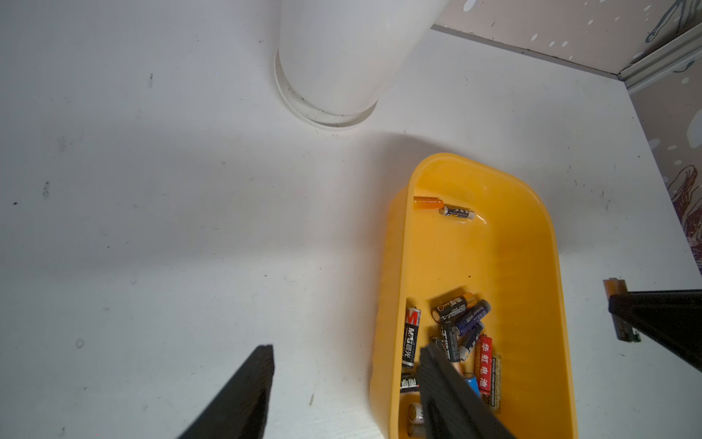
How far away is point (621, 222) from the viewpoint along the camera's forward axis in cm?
38.5

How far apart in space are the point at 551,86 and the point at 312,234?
489 millimetres

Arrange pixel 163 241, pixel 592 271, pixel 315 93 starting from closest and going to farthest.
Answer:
pixel 163 241
pixel 315 93
pixel 592 271

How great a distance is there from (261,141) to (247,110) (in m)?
0.04

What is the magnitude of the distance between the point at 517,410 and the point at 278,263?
9.88 inches

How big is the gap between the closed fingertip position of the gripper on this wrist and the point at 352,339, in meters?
0.14

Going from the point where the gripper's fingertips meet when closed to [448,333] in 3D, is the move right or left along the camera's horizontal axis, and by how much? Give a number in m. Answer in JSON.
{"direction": "right", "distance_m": 0.096}

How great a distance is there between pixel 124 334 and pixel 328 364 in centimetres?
15.3

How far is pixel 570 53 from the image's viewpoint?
0.47 meters

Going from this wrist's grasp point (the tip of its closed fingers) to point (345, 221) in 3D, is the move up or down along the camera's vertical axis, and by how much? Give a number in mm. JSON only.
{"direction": "up", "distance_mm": 45}

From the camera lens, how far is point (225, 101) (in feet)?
0.81

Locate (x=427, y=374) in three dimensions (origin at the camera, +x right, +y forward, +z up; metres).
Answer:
(0.028, 0.087, -0.052)

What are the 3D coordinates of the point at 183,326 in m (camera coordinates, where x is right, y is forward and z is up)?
(-0.126, 0.188, -0.080)

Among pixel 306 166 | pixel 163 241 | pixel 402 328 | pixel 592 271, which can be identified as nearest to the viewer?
pixel 402 328

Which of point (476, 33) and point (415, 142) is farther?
point (476, 33)

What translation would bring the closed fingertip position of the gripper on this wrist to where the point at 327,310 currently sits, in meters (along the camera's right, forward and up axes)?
(-0.019, 0.126, -0.030)

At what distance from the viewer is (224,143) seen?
0.23 meters

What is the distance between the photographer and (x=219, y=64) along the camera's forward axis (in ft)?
0.83

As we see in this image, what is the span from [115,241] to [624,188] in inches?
27.04

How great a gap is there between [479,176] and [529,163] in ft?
0.58

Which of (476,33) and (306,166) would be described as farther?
(476,33)

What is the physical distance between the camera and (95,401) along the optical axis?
16.4 centimetres

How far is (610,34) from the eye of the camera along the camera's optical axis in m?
0.44

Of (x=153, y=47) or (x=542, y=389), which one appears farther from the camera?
(x=153, y=47)

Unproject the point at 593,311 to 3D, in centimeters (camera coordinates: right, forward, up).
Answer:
(32.0, 31.9, -11.7)

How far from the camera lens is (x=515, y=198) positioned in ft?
0.84

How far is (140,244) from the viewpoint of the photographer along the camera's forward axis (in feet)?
0.64
